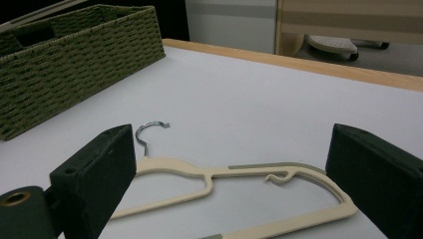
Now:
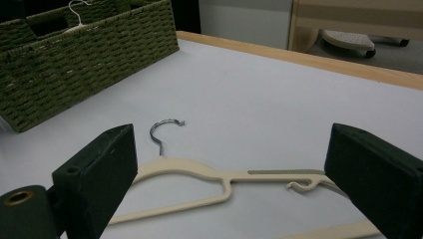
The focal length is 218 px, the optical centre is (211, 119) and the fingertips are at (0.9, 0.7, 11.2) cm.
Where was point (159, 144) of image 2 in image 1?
[144, 145]
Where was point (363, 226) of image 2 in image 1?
[335, 210]
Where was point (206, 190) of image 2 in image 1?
[188, 187]
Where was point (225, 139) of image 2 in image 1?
[208, 139]
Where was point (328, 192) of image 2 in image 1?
[304, 182]
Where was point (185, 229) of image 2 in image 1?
[167, 224]
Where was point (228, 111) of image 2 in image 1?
[212, 112]
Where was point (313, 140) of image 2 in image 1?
[292, 136]
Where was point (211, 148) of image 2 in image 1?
[194, 147]
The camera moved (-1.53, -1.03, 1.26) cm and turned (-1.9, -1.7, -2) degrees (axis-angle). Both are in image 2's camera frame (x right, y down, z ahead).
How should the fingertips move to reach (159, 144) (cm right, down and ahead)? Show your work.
In image 1: (144, 145)
Lens distortion: small
With the camera's turn undone = (144, 145) rotated by (1.9, 1.7, 2) degrees = (150, 135)
Disparity in x = 150 − 159 = -9 px, too small to triangulate
Depth ≈ 30.3 cm
Right of the camera = (x − centre x) × depth ÷ focal length = (159 − 211) × 30.3 ÷ 218 = -7.2 cm
Down from the camera = (y − centre y) × depth ÷ focal length = (144 − 119) × 30.3 ÷ 218 = 3.5 cm
Offset = (right, down, depth) − fingertips = (-7.2, 3.5, 30.3) − (0.9, 0.7, 11.2) = (-8.1, 2.8, 19.1) cm
Would closing now pinch that exact spot? no
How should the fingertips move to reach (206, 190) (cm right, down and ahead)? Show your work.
In image 1: (188, 187)
Lens distortion: small
With the camera's turn undone = (188, 187) rotated by (1.9, 1.7, 2) degrees = (193, 178)
Disparity in x = 193 − 206 = -13 px
Pixels from centre = 193 − 211 = -18 px
Depth = (focal length × move right − pixels from centre × move ahead) ÷ disparity = (218 × (-1.53) − (-18) × 1.26) ÷ (-13) = (-333.54 − (-22.68)) ÷ (-13) = -310.86 ÷ (-13) = 23.9 cm
Right of the camera = (x − centre x) × depth ÷ focal length = (206 − 211) × 23.9 ÷ 218 = -0.5 cm
Down from the camera = (y − centre y) × depth ÷ focal length = (190 − 119) × 23.9 ÷ 218 = 7.8 cm
Offset = (right, down, depth) − fingertips = (-0.5, 7.8, 23.9) − (0.9, 0.7, 11.2) = (-1.4, 7.1, 12.7) cm
Would closing now pinch that exact spot? no
